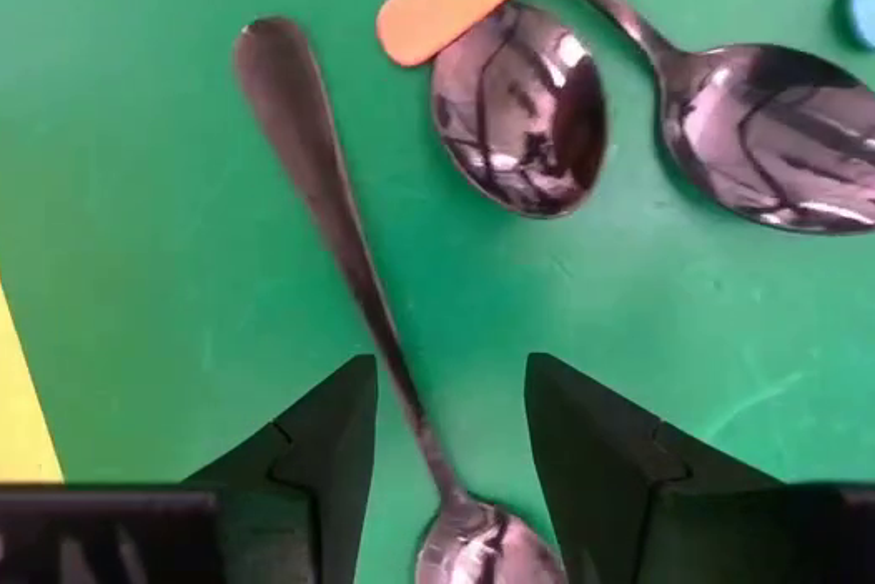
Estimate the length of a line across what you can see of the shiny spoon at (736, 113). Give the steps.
True size ~ 3.5 cm
Endpoints: (710, 192), (760, 45)
Size in pixels = sqrt((760 - 710)**2 + (192 - 45)**2) = 155 px
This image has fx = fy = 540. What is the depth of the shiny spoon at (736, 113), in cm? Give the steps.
Depth = focal length * true size / size in pixels = 540 * 3.5 / 155 = 12.2 cm
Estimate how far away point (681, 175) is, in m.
0.138
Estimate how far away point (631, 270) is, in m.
0.143
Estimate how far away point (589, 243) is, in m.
0.143
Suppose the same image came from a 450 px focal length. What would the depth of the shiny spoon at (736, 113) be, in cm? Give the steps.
Depth = focal length * true size / size in pixels = 450 * 3.5 / 155 = 10.2 cm
